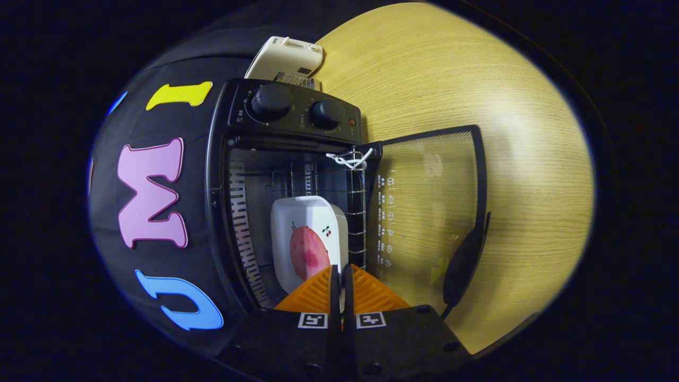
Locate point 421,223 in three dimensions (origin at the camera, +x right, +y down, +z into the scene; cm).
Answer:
(9.1, 3.4, 18.9)

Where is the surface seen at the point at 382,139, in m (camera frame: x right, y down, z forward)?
(0.050, -0.089, 0.214)

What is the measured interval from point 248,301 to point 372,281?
114mm

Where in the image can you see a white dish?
(304, 220)

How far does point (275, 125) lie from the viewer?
132mm

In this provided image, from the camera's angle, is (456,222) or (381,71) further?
(381,71)

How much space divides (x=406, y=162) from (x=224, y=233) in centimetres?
20.3

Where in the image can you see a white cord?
[350, 157]

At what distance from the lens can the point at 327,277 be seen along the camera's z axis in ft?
0.411

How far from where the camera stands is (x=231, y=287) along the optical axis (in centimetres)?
10.5

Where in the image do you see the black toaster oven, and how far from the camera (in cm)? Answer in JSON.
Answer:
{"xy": [297, 113], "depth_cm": 14.6}

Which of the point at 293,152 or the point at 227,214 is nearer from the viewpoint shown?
the point at 227,214

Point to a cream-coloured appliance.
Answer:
(286, 57)

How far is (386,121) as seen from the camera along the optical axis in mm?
204

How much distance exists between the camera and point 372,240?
0.798 feet

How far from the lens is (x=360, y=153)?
195 mm

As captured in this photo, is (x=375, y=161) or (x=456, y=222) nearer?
(x=456, y=222)

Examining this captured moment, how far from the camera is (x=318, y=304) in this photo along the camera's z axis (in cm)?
8.4

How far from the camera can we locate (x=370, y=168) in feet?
0.690

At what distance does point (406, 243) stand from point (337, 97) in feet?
0.952

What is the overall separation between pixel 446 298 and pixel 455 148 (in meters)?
0.212
